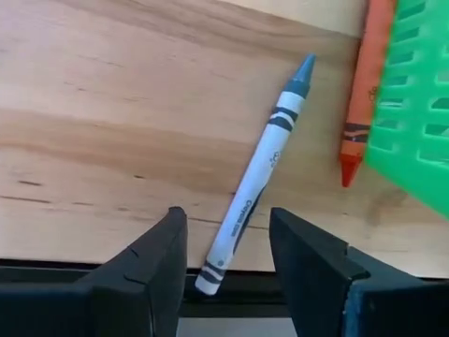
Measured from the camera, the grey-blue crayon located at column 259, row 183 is 11 centimeters away.
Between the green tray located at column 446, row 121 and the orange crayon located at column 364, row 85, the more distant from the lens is the orange crayon.
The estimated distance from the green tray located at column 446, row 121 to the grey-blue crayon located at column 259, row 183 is 6 centimeters.
